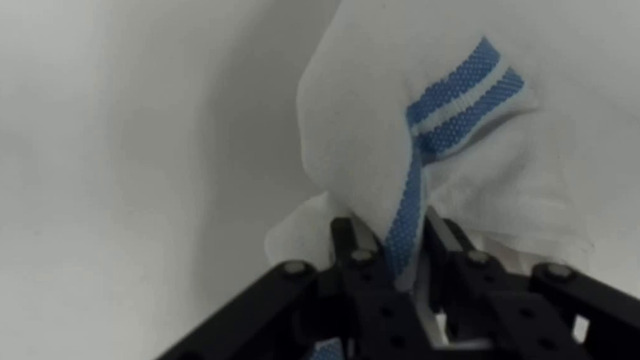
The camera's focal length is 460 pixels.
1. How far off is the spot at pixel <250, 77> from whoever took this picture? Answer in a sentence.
In camera coordinates, the spot at pixel <250, 77> has a depth of 19.8 cm.
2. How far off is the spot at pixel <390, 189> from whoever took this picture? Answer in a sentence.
In camera coordinates, the spot at pixel <390, 189> has a depth of 15.1 cm.
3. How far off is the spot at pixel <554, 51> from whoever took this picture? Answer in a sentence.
In camera coordinates, the spot at pixel <554, 51> has a depth of 19.1 cm.
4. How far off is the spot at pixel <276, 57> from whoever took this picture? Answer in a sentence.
In camera coordinates, the spot at pixel <276, 57> has a depth of 19.5 cm.
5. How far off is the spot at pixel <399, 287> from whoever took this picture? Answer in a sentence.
In camera coordinates, the spot at pixel <399, 287> has a depth of 14.9 cm.
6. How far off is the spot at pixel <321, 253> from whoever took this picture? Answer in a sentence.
In camera coordinates, the spot at pixel <321, 253> has a depth of 16.1 cm.
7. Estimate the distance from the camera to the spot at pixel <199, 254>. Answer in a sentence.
Seen from the camera, the spot at pixel <199, 254> lies at a depth of 23.3 cm.
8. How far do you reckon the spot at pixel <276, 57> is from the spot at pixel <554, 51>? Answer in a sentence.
Going straight from the spot at pixel <276, 57> to the spot at pixel <554, 51> covers 11.3 cm.
